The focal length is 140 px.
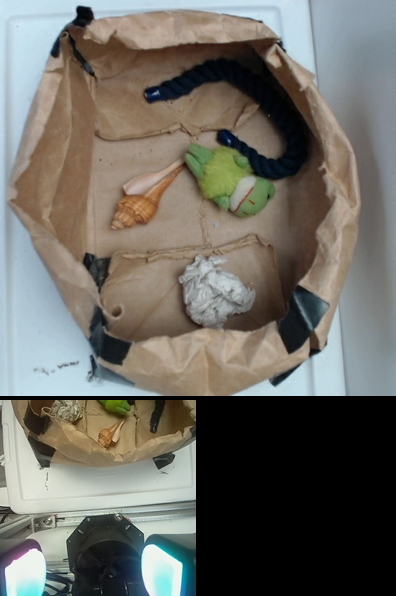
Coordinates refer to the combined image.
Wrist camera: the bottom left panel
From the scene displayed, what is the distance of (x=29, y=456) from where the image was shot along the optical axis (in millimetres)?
282

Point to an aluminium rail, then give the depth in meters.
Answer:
(74,521), 0.293 meters

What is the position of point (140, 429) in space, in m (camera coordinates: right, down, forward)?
(0.089, -0.143, 0.283)

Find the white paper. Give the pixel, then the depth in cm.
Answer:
(65, 409), 23.1 cm

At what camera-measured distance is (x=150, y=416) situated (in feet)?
0.935

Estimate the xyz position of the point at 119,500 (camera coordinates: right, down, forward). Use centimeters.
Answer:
(4.5, 0.5, 28.9)

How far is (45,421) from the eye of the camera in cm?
14.8

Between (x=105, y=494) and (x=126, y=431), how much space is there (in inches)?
5.49

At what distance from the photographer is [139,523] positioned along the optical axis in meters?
0.295

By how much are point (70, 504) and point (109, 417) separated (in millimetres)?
200

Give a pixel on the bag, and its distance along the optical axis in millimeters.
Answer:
(86,450), 153 millimeters

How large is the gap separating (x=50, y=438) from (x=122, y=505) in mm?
192

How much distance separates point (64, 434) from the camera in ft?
0.499

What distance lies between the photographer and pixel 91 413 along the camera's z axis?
27.4 centimetres

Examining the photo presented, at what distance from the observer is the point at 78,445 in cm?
15.3

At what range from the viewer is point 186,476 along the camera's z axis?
29.5 cm

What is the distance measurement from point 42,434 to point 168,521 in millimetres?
294

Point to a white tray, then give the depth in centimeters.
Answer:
[107,488], 28.9 centimeters
